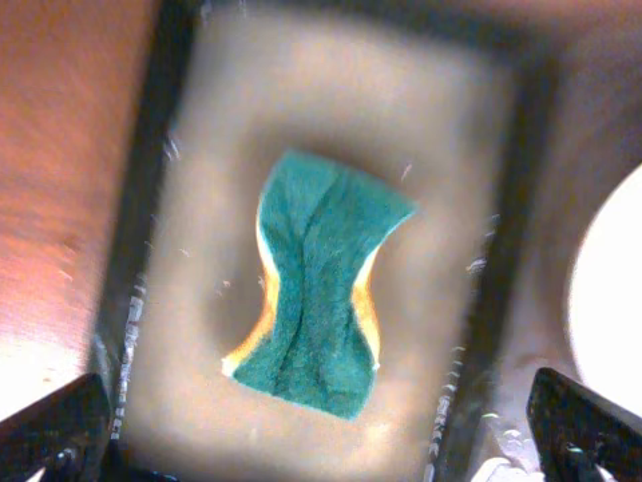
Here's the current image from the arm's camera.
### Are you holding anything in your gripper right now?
No, your gripper is open and doesn't appear to be holding anything.

### Farther one, the spot at pixel (79, 411) or the spot at pixel (304, 364)?
the spot at pixel (304, 364)

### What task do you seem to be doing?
Probably picking up the green item

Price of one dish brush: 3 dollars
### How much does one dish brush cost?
One dish brush costs 3 dollars.

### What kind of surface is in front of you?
There is a pale surface with a dark border, with reddish-brown wood beside it.

### Distance between the sponge at (318, 288) and the spot at pixel (162, 224) please
approx. 9.7 centimeters

### What's the camera depth reading for the sponge at (318, 288)?
approx. 19.6 centimeters

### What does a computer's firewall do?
Filters network traffic

